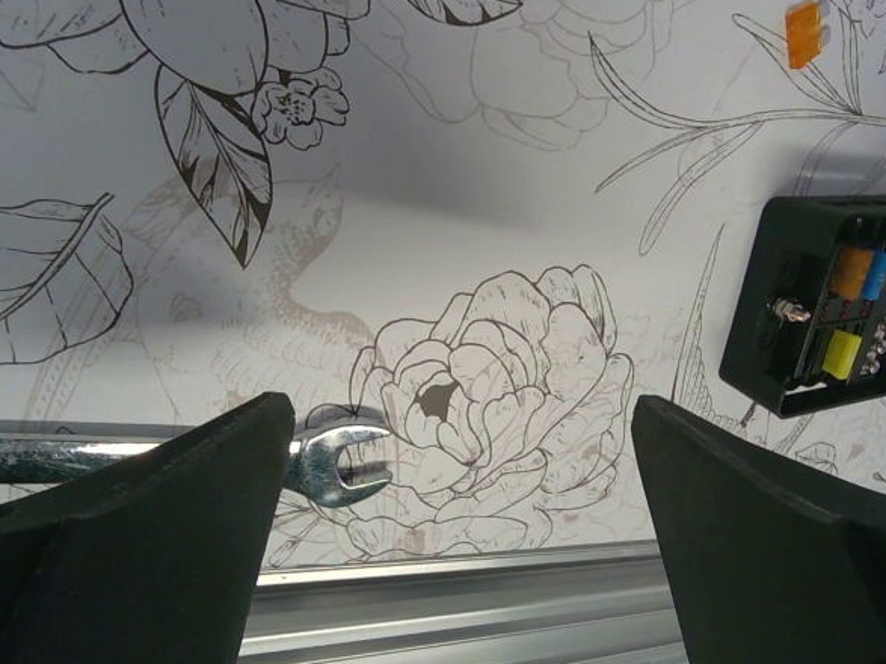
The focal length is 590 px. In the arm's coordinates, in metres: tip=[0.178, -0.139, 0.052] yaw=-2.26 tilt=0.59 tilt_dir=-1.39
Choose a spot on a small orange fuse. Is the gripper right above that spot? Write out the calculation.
Small orange fuse: at (803, 21)
Spot straight below the gripper: (387, 331)
Offset right in the image ≈ 0.156 m
Offset up in the image ≈ 0.091 m
Image right, in the arm's axes = (cos(yaw), sin(yaw)) = (cos(-2.26), sin(-2.26)) = (-0.636, -0.772)
Image up, in the arm's axes = (-sin(yaw), cos(yaw)) = (0.772, -0.636)
Move = offset right × image right + offset up × image up = 0.156 × (-0.636, -0.772) + 0.091 × (0.772, -0.636) = (-0.029, -0.178) m
Goal = tip + move = (0.178, -0.139) + (-0.029, -0.178) = (0.149, -0.317) m
Distance to move = √((-0.029)² + (-0.178)²) = 0.180 m
Lined up (within 0.02 m)? 0.180 ≥ 0.02, so no
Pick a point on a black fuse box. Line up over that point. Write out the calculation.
Black fuse box: at (809, 347)
Spot straight below the gripper: (387, 331)
Offset right in the image ≈ 0.166 m
Offset up in the image ≈ -0.027 m
Image right, in the arm's axes = (cos(yaw), sin(yaw)) = (cos(-2.26), sin(-2.26)) = (-0.636, -0.772)
Image up, in the arm's axes = (-sin(yaw), cos(yaw)) = (0.772, -0.636)
Move = offset right × image right + offset up × image up = 0.166 × (-0.636, -0.772) + (-0.027) × (0.772, -0.636) = (-0.126, -0.111) m
Goal = tip + move = (0.178, -0.139) + (-0.126, -0.111) = (0.052, -0.250) m
Distance to move = √((-0.126)² + (-0.111)²) = 0.168 m
Lined up already (within 0.02 m)? 0.168 ≥ 0.02, so no
